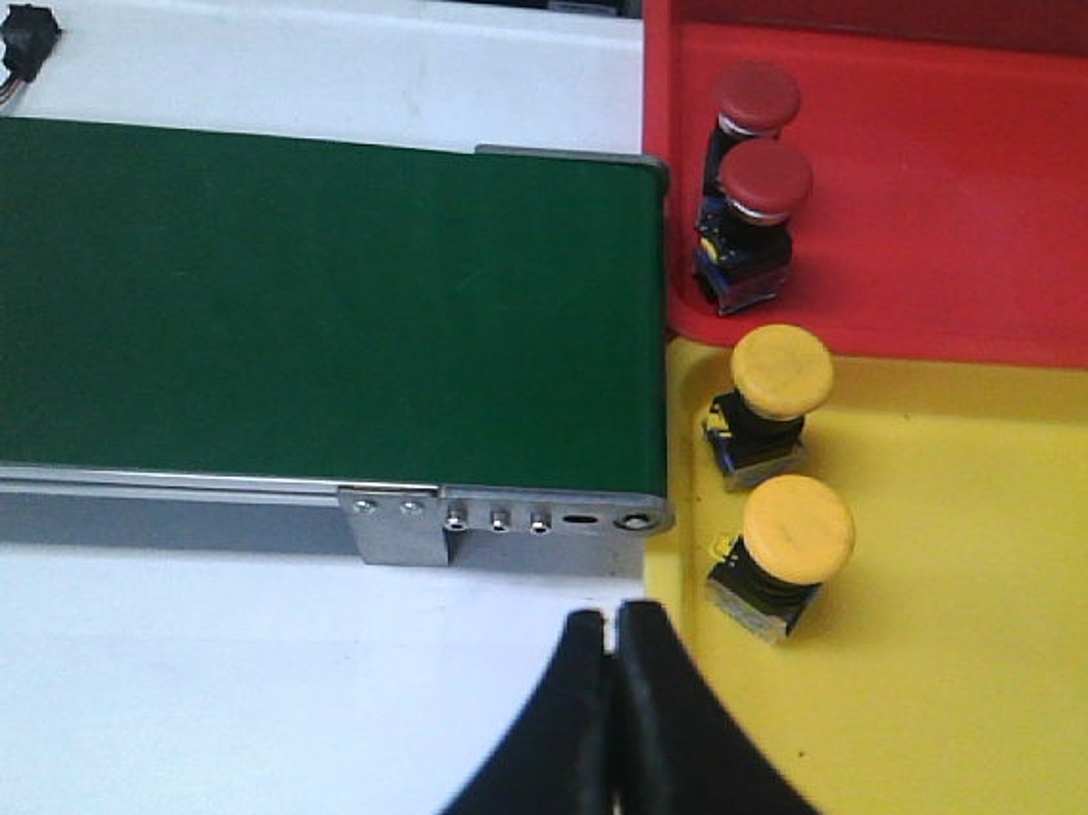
Q: Would someone who claims the yellow button at pixel (796, 521) lies left of the image centre be mistaken?
A: yes
Q: In photo terms, if a rope tied to the yellow button at pixel (796, 521) is pulled leftwards, does the yellow button at pixel (796, 521) move away from the centre or toward the centre?
A: toward the centre
Q: Zoomed in at the top of this image and scrolling down, which of the yellow button at pixel (796, 521) or the red button at pixel (754, 93) comes into view first?
A: the red button
Q: Which has less clearance from the photo's bottom edge, the yellow button at pixel (796, 521) or the red button at pixel (754, 93)?
A: the yellow button
